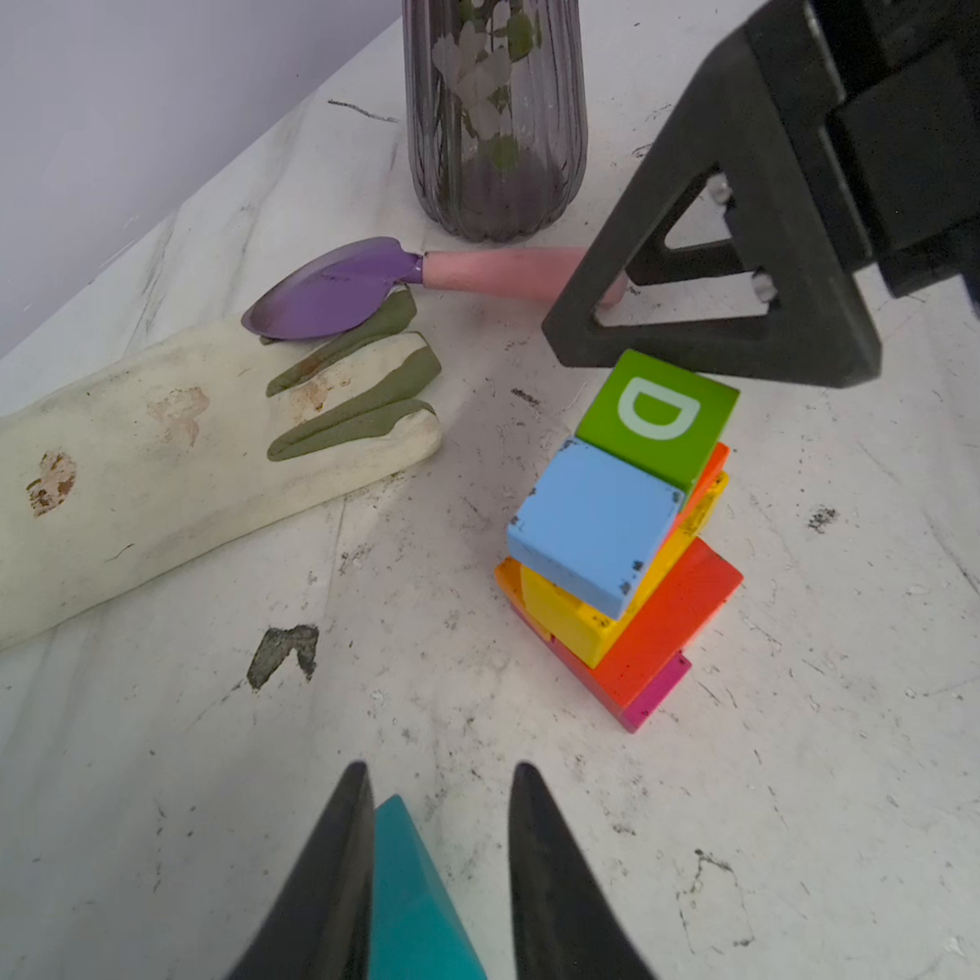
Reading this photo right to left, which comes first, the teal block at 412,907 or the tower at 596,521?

The tower

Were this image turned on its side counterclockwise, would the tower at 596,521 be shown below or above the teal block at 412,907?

Above

